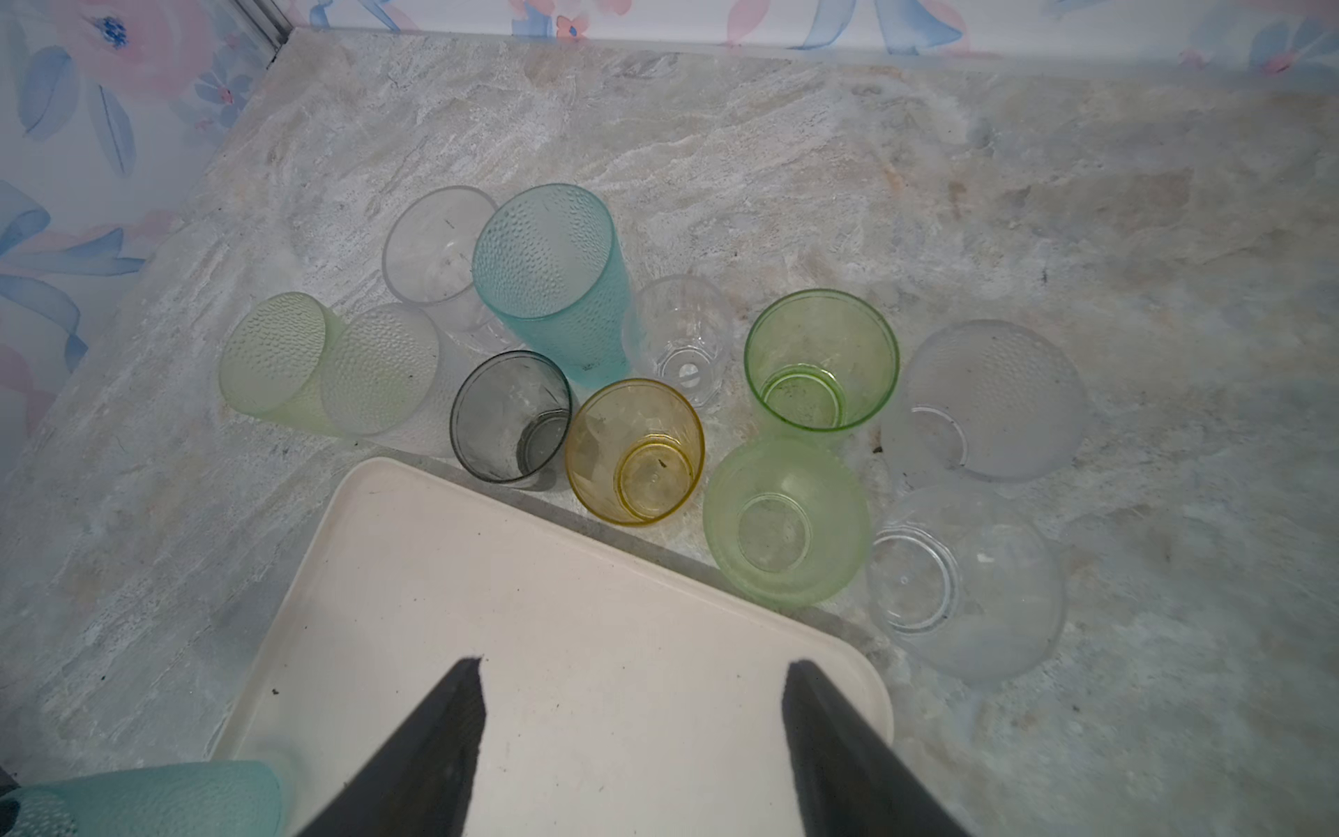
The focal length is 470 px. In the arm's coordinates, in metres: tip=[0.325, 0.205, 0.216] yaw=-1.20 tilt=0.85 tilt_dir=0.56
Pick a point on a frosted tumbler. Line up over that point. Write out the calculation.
Frosted tumbler: at (551, 277)
Where the gripper would land: (697, 635)
Error right in the picture: about -0.059 m
Error up in the picture: about 0.163 m
Picture right, in the arm's axes = (cos(yaw), sin(yaw)) = (cos(-1.20), sin(-1.20)) = (0.362, -0.932)
Picture up, in the arm's axes = (-sin(yaw), cos(yaw)) = (0.932, 0.362)
Move = error right * picture right + error up * picture up = -0.059 * (0.362, -0.932) + 0.163 * (0.932, 0.362) = (0.131, 0.114) m
Goal = tip + move = (0.325, 0.205) + (0.131, 0.114) = (0.456, 0.319) m
Length of the move = sqrt(0.131^2 + 0.114^2) = 0.174 m
Lined up before the move (within 0.02 m)? 0.174 >= 0.02, so no
